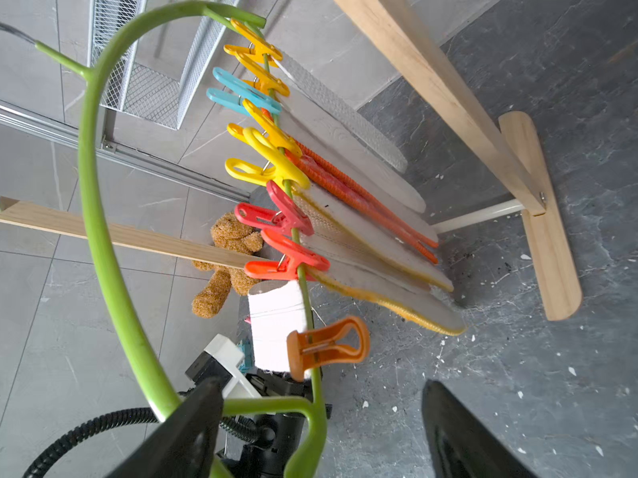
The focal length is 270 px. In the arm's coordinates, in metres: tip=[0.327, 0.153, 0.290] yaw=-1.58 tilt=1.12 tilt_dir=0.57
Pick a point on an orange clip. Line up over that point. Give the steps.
Orange clip: pixel (326, 345)
Where the gripper would land: (534, 371)
Offset right in the picture: about -0.039 m
Offset up in the picture: about 0.017 m
Picture right, in the arm's axes = (cos(yaw), sin(yaw)) = (cos(-1.58), sin(-1.58)) = (-0.009, -1.000)
Picture up, in the arm's axes = (-sin(yaw), cos(yaw)) = (1.000, -0.009)
Move = offset right * picture right + offset up * picture up = -0.039 * (-0.009, -1.000) + 0.017 * (1.000, -0.009) = (0.017, 0.039) m
New position = tip + move = (0.327, 0.153) + (0.017, 0.039) = (0.344, 0.192) m
Distance to move = sqrt(0.017^2 + 0.039^2) = 0.043 m
Lined up already (within 0.02 m)? 0.043 >= 0.02, so no
